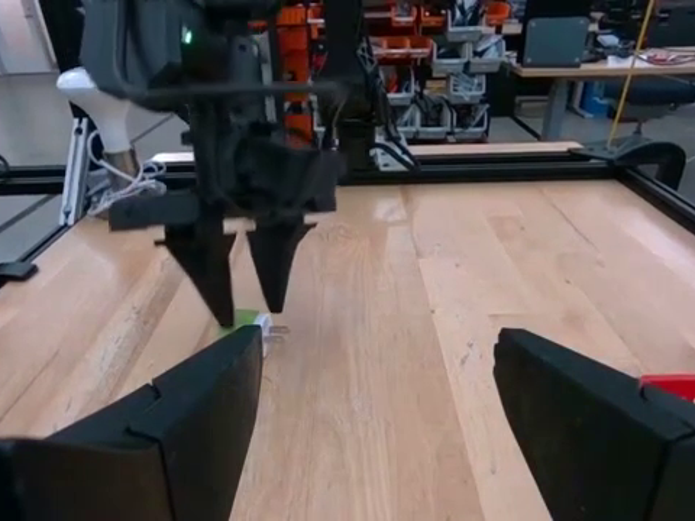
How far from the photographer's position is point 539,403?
0.285 feet

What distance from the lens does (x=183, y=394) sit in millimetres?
69

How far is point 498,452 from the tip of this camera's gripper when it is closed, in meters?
0.21

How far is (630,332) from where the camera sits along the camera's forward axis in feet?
1.22

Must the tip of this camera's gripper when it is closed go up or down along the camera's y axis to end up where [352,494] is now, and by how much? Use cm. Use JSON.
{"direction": "down", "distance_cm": 11.0}

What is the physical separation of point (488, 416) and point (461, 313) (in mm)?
112

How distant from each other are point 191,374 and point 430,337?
312 mm

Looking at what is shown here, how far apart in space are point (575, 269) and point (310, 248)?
265 millimetres

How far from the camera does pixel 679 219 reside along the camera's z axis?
0.54m

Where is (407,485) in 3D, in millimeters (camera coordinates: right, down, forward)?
(33, 126, 261)

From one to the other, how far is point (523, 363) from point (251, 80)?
289mm

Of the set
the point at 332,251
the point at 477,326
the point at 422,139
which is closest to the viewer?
the point at 477,326

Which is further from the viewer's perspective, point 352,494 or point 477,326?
point 477,326

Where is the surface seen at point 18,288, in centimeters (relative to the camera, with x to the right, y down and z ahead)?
(-32.4, 2.8, 44.5)

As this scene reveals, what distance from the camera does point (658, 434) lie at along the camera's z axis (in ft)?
0.20

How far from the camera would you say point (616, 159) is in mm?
649

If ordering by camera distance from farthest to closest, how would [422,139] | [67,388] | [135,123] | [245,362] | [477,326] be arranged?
[422,139] → [135,123] → [477,326] → [67,388] → [245,362]

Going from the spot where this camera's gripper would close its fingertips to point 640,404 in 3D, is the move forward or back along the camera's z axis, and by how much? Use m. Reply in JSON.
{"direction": "back", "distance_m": 0.042}

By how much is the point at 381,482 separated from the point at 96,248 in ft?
1.38

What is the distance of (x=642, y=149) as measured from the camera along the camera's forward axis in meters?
0.64

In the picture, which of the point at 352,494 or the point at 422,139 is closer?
the point at 352,494

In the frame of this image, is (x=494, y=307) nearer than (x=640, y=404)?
No

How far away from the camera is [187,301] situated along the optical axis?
422mm

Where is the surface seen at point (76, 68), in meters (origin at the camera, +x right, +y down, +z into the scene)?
(-0.349, -0.246, 0.585)

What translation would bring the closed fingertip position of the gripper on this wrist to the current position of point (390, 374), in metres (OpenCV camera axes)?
(0.024, 0.063, 0.228)

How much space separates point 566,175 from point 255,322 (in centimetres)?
49.6

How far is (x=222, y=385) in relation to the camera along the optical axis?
78 millimetres
